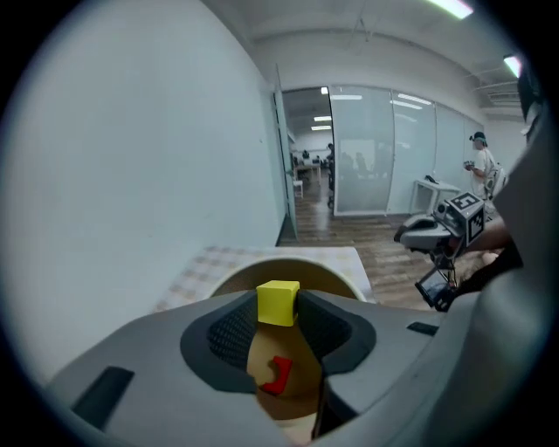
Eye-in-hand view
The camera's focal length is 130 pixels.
[request] Quick one: depth of the surface at [366, 120], in inches?
[reply] 70.5
[request] At what distance from the camera does the yellow block at [277, 302] appear, in inches?
[reply] 4.1
[request] camera to the surface at [245, 305] distance pls
I need it in inches.
[reply] 3.4
